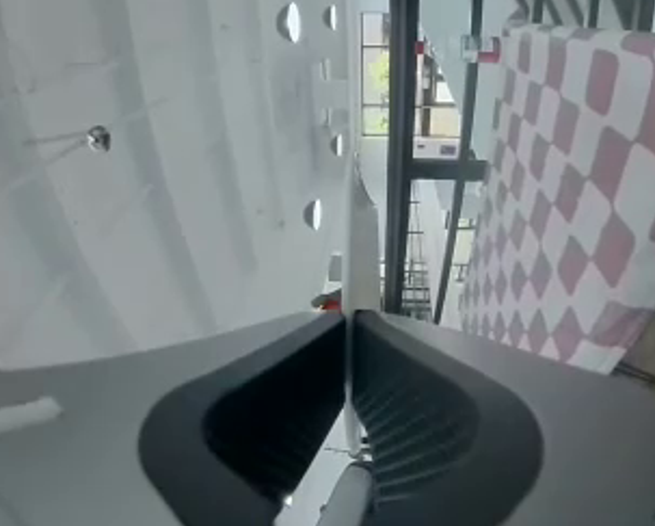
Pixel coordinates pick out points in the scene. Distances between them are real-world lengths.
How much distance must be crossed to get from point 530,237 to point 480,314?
0.42 meters

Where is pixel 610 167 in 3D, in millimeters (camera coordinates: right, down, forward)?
(369, -99, 328)

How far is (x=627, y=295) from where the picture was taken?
0.33m

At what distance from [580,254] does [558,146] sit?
0.615 ft

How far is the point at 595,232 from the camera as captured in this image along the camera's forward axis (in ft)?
1.26

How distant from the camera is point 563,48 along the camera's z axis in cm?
37.5

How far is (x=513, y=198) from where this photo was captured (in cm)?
68.2

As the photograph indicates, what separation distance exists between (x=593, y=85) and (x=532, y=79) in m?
0.22

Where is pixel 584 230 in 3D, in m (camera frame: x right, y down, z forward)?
(0.378, -0.025, 0.409)

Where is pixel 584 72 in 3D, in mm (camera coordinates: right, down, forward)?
(378, -252, 337)

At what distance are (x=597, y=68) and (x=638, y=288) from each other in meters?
0.30

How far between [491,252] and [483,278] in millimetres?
117

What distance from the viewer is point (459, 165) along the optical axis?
38.24 inches

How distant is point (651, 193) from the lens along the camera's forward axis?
262 mm

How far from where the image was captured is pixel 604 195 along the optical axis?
351 mm

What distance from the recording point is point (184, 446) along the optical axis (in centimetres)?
6.2

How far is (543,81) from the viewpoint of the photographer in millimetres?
463
